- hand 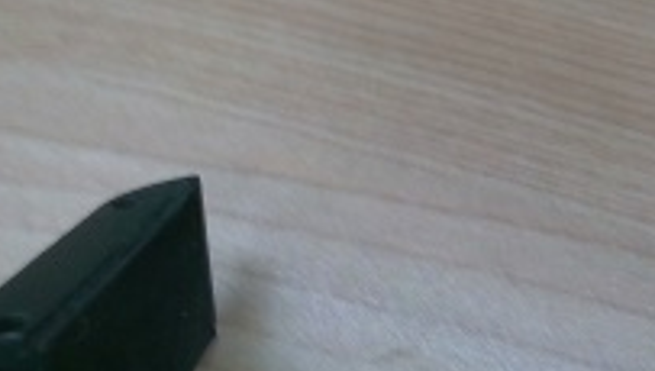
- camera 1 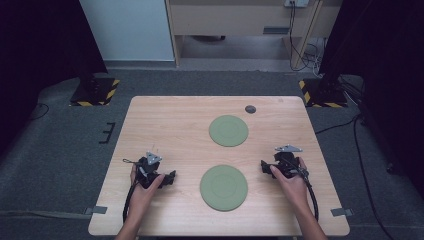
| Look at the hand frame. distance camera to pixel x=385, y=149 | 4 inches |
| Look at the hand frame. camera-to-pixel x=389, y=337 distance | 4 inches |
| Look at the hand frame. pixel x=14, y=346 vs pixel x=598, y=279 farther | Pixel x=598, y=279 |
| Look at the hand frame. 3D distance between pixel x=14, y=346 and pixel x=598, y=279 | 3 inches |
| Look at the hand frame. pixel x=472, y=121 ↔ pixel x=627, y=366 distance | 2 inches |
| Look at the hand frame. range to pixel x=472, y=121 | 4 inches |
